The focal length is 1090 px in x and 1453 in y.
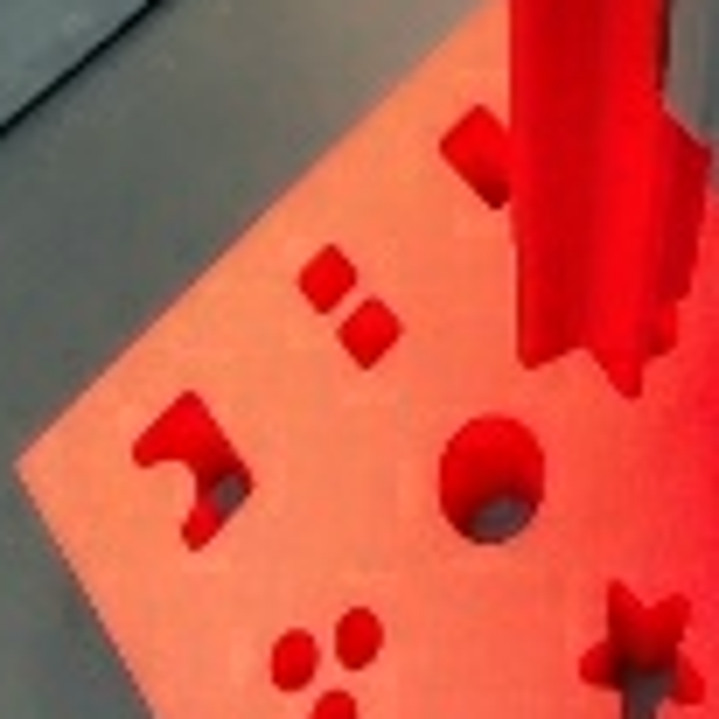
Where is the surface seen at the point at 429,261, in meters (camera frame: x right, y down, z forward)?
(0.026, -0.027, 0.399)

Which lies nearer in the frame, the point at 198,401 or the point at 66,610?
the point at 198,401

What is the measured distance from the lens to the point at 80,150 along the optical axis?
0.520m

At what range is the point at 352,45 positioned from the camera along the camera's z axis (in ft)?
1.686

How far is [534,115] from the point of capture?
0.475 feet

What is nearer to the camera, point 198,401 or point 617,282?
point 617,282

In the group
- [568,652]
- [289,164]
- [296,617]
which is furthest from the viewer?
[289,164]

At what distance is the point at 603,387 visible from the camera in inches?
14.40

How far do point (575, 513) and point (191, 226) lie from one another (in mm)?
213

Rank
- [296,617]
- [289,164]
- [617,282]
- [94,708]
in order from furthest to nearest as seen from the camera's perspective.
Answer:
[289,164] > [94,708] > [296,617] > [617,282]

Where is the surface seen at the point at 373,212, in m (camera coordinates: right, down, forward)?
(0.006, -0.042, 0.412)

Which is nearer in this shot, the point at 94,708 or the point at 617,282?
the point at 617,282

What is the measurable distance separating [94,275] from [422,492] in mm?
192

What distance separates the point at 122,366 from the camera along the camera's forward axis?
0.408 m

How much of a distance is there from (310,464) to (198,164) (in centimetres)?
16.5

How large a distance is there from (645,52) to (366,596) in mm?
242

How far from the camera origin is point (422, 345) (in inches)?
15.22

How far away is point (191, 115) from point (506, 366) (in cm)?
20.8

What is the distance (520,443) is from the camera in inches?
14.72

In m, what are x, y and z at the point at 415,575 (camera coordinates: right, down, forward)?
(0.019, 0.051, 0.355)

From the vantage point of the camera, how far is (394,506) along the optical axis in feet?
1.199

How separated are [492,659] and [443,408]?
6.8 centimetres

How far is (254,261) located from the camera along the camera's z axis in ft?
1.360
